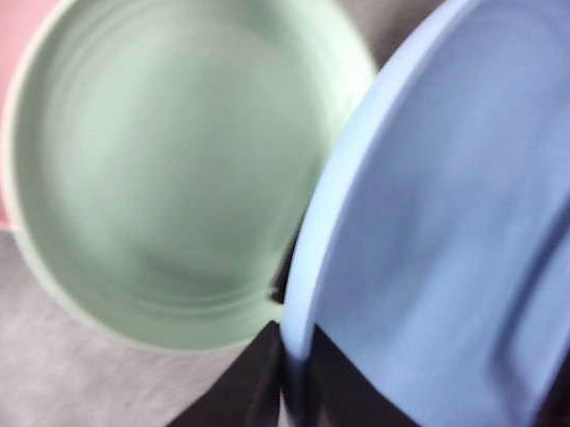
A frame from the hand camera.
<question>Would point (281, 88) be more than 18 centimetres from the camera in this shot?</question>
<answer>Yes.</answer>
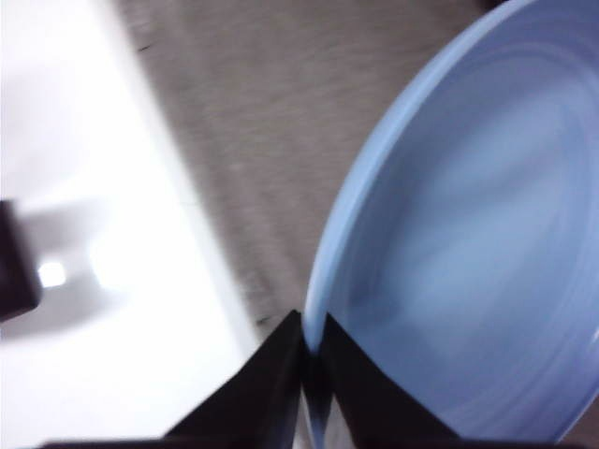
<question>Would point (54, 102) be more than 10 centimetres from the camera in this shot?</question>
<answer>Yes.</answer>
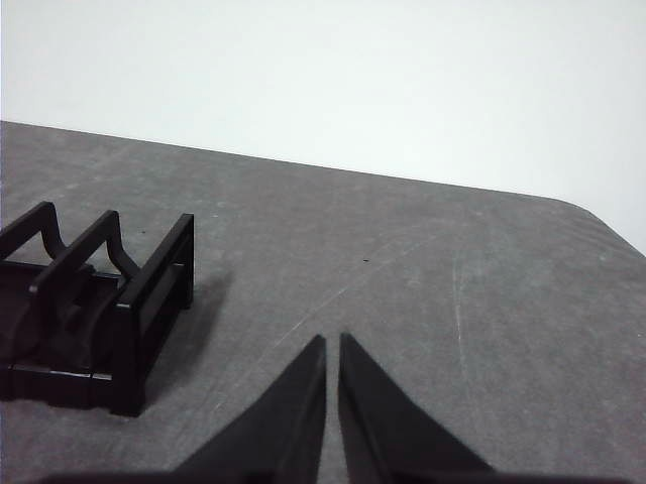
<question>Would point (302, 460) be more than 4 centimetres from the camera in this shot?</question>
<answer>Yes.</answer>
